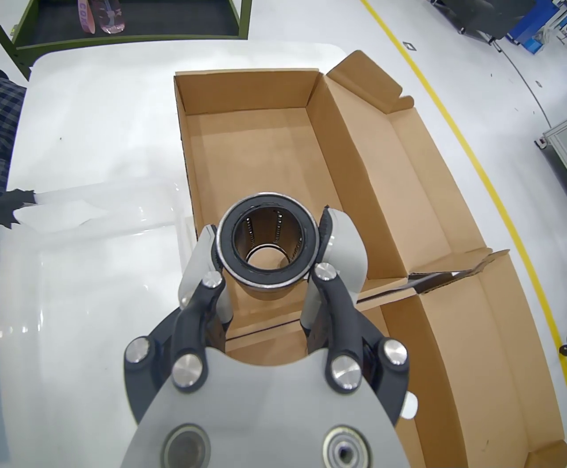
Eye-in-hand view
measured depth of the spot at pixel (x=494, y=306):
31.5 cm
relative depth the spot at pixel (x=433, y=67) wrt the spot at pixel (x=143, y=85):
143.7 cm
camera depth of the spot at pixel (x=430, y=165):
39.6 cm
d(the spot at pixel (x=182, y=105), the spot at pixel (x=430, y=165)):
45.0 cm
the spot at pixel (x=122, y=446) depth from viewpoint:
19.5 cm
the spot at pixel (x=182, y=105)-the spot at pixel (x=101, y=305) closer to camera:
The spot at pixel (x=101, y=305)
